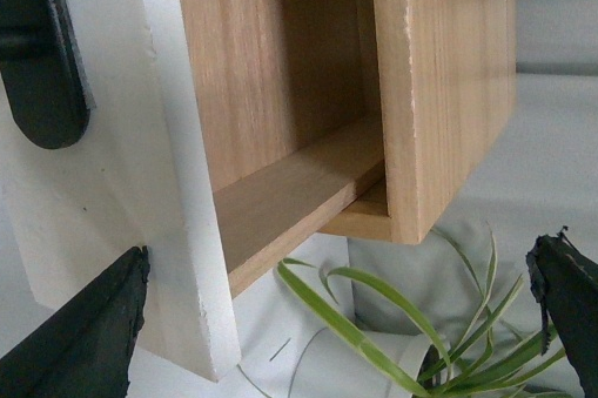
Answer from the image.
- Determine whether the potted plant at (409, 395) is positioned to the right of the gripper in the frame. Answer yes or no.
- yes
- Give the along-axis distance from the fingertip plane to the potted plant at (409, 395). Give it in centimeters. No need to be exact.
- about 17 cm
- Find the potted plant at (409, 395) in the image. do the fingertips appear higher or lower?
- higher
